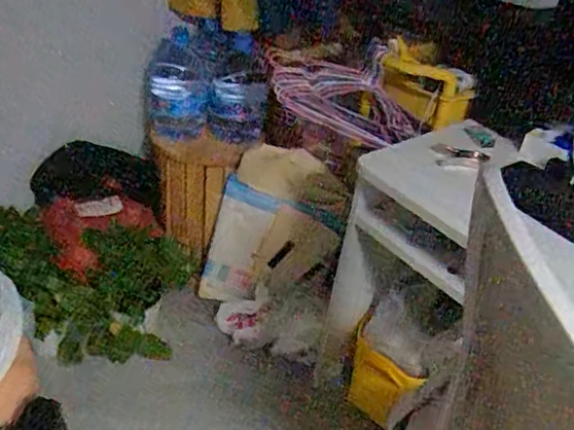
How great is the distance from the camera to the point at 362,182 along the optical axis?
4.109ft

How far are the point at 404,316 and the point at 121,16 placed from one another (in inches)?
44.73

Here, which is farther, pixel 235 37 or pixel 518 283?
pixel 235 37

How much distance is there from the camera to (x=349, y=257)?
1.531 metres

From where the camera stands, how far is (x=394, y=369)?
1460 millimetres

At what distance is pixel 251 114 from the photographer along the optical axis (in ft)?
5.449

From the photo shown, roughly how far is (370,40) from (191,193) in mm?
729

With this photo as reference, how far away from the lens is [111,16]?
5.474 ft

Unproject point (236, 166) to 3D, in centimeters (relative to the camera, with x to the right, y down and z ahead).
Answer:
(-15.2, -14.6, 174.6)

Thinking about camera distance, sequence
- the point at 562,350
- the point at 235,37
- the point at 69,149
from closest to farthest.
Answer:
the point at 562,350, the point at 235,37, the point at 69,149

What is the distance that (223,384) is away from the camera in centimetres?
163.3

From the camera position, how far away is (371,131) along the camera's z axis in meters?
1.475

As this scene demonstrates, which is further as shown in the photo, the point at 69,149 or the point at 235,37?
the point at 69,149

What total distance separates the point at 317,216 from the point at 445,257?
576 mm

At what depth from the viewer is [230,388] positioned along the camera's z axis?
1619 mm

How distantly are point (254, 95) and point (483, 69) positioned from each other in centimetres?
62.7

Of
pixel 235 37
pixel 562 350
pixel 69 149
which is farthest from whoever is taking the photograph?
pixel 69 149

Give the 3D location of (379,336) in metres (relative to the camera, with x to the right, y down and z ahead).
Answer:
(0.237, 0.314, 1.507)

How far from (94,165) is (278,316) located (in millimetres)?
719

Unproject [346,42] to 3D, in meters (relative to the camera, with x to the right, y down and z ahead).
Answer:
(0.146, -0.426, 1.443)

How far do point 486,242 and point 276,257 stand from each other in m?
0.790

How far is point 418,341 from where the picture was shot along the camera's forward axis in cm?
144.3
